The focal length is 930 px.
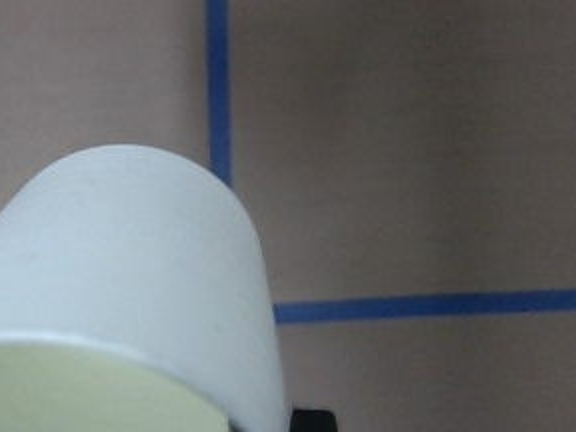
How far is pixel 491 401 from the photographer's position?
0.458 meters

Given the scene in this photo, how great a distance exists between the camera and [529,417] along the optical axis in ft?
1.513

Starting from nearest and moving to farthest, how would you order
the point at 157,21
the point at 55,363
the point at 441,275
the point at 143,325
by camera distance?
the point at 143,325 → the point at 55,363 → the point at 157,21 → the point at 441,275

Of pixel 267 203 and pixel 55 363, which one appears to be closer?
pixel 55 363

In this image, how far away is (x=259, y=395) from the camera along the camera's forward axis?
137mm

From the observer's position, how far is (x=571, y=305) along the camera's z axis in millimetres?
454

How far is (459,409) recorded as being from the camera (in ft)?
1.502

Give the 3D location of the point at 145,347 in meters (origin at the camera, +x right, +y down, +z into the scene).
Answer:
(-0.019, 0.017, 0.121)

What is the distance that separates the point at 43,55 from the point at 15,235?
0.289 metres

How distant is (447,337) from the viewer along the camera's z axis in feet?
1.483

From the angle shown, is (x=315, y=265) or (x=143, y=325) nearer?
(x=143, y=325)

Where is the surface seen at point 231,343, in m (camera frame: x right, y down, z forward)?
(-0.008, 0.018, 0.136)

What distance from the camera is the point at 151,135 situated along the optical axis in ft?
1.399

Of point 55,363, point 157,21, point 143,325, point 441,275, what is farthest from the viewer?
point 441,275

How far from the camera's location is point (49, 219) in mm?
150

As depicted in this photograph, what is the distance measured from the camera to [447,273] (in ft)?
1.468

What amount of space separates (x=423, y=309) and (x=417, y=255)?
0.026m

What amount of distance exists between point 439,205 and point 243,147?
3.79 inches

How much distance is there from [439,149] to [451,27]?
57 mm

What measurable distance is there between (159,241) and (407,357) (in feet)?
1.056

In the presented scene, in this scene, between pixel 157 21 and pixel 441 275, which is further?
pixel 441 275

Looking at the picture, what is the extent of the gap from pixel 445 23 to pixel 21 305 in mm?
340

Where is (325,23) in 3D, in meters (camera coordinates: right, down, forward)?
(0.017, -0.090, 0.425)
